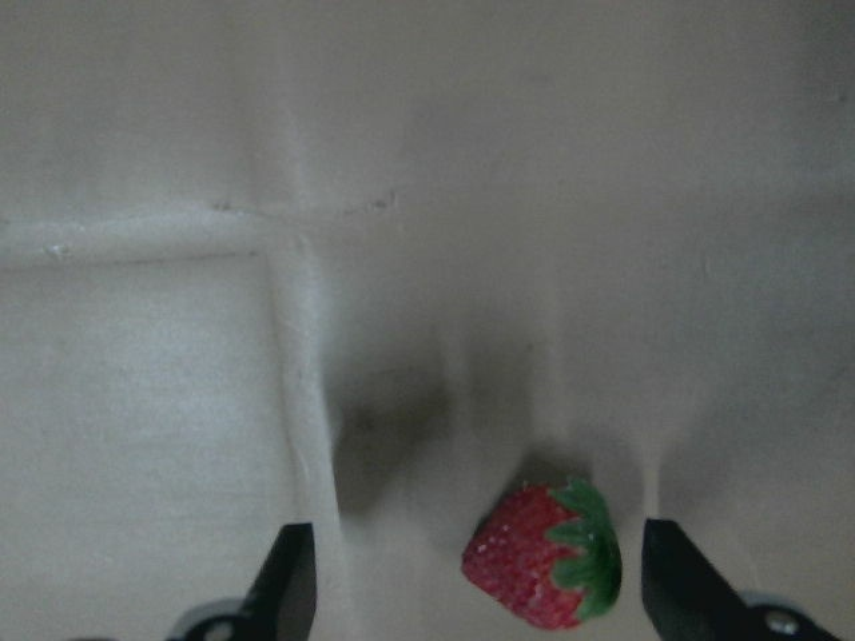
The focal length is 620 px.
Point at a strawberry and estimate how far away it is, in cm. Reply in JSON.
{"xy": [544, 554], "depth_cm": 13.4}
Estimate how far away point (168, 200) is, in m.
0.138
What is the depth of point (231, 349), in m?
0.147
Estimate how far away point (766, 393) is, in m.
0.150
